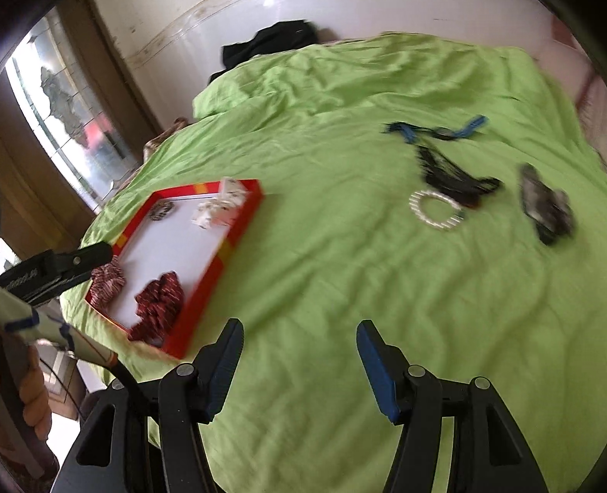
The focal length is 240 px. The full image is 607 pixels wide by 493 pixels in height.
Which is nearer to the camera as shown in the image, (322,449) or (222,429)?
(322,449)

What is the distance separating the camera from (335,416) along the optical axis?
0.476 ft

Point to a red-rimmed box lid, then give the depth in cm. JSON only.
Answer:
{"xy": [242, 223], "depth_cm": 30.1}

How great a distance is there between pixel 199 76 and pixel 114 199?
716 millimetres

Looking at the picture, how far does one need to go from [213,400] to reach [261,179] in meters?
0.360

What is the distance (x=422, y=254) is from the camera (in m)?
0.222

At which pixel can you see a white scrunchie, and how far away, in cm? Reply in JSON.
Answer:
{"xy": [217, 206], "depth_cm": 29.4}

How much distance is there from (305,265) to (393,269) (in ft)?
0.296

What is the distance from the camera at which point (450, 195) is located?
0.259 meters

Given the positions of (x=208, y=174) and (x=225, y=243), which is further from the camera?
(x=208, y=174)

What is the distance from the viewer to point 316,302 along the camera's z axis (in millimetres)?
217

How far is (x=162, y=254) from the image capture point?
315mm

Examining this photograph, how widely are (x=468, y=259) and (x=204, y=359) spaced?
244mm

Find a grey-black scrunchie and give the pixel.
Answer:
[549,206]

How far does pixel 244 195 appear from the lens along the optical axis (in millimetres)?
313

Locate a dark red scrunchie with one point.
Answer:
[161,301]

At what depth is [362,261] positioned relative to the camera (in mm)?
234

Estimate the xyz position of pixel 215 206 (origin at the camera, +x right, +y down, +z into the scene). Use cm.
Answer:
(-11.6, -5.4, 29.8)

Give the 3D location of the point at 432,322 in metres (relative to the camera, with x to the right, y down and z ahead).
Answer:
(0.111, 0.063, 0.174)

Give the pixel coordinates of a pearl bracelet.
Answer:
[435, 210]

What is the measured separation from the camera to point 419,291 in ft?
0.649

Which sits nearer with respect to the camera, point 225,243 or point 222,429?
point 222,429
